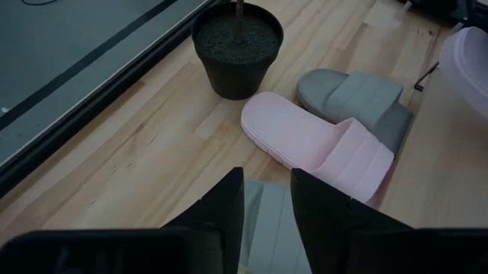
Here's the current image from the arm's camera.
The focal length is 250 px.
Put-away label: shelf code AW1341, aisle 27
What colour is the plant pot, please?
The plant pot is black.
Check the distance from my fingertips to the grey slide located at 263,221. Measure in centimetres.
16.7cm.
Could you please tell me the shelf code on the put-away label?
The shelf code is AW1341.
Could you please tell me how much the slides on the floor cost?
I'm sorry, but I can't tell the price of the slides from the photo.
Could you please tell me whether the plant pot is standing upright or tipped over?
The plant pot is standing upright.
